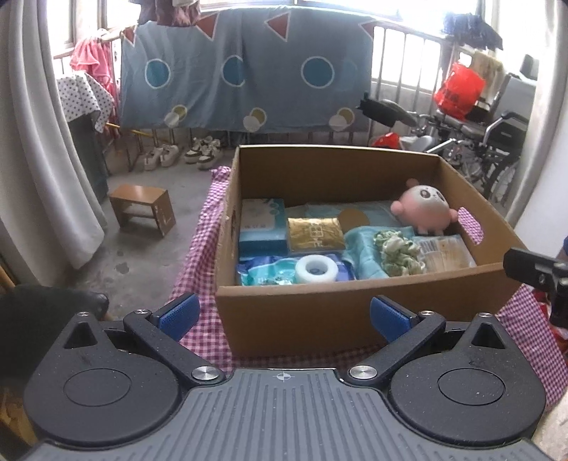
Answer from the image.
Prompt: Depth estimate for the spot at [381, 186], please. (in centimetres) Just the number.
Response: 45.2

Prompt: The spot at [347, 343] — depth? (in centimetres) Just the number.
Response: 26.0

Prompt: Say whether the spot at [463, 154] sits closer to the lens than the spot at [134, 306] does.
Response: no

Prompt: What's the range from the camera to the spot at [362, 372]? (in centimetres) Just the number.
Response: 6.1

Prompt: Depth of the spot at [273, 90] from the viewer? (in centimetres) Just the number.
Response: 153.1

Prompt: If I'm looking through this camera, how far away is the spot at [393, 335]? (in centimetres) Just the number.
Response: 10.7

